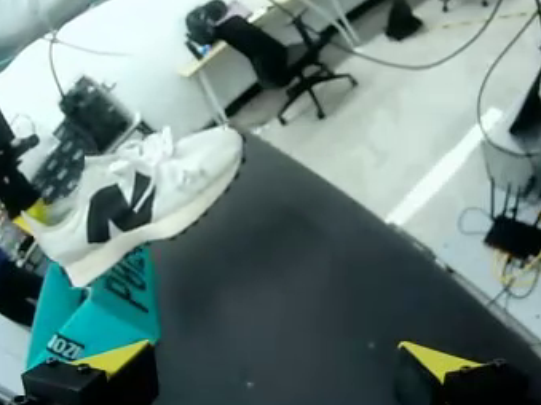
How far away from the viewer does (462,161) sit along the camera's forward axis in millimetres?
1353

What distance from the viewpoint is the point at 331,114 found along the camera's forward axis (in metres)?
2.316

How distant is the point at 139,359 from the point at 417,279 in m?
0.337

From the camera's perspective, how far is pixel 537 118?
81.9cm

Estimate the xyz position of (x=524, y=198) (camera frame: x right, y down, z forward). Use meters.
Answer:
(0.843, -0.025, 0.892)

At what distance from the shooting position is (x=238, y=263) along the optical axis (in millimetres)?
565

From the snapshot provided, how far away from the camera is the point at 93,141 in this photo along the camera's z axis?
8.538 feet

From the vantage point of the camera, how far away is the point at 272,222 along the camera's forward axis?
1.913ft

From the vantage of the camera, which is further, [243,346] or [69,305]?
[69,305]

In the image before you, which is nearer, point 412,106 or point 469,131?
point 469,131

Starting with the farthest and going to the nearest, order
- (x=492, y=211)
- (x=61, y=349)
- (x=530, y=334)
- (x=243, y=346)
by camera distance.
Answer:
(x=492, y=211) → (x=530, y=334) → (x=61, y=349) → (x=243, y=346)

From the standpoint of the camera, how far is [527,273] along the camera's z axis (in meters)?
0.773

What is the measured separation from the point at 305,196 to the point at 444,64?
76.91 inches

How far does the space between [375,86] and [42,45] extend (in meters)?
2.965

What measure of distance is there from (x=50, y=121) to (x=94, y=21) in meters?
1.048

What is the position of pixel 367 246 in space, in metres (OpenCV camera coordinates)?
(0.128, 0.057, 0.428)

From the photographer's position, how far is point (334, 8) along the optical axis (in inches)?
122.95

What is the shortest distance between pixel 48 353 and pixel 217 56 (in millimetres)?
3173

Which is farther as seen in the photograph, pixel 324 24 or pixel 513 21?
pixel 324 24

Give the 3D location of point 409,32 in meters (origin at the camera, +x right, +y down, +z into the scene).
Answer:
(1.153, -1.444, 2.408)

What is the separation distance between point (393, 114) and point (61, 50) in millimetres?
2907

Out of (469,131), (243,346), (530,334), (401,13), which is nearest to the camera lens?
(243,346)

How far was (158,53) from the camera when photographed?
9.416 feet
